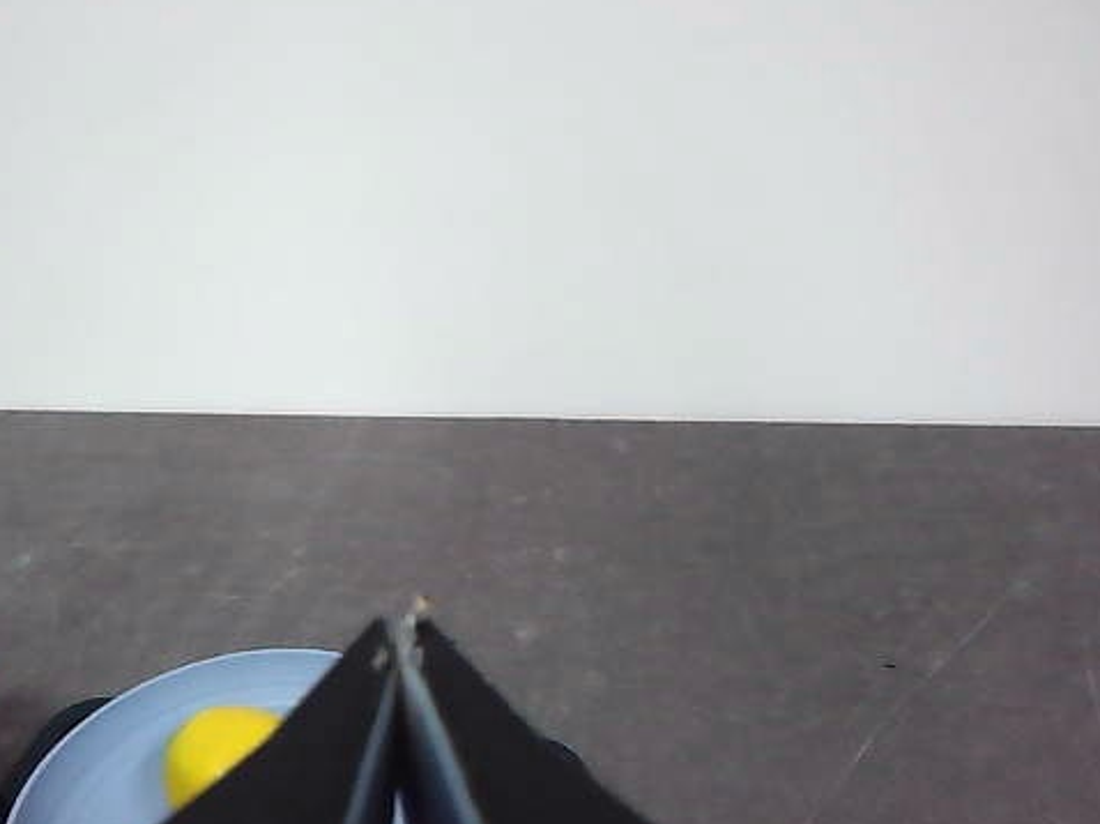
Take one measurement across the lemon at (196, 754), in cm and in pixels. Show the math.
Real size ~ 4.6 cm
Endpoints: (164, 782), (254, 707)
Size in pixels = sqrt((254 - 164)**2 + (782 - 707)**2) = 117 px
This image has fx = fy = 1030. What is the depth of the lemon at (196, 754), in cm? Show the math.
Distance = focal length * real size / size in pixels = 1030 * 4.6 / 117 = 40.5 cm
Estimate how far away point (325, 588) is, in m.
0.627
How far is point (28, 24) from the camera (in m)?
0.748
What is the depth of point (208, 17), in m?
0.727
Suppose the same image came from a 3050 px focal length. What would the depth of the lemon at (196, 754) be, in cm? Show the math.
Distance = focal length * real size / size in pixels = 3050 * 4.6 / 117 = 119.9 cm
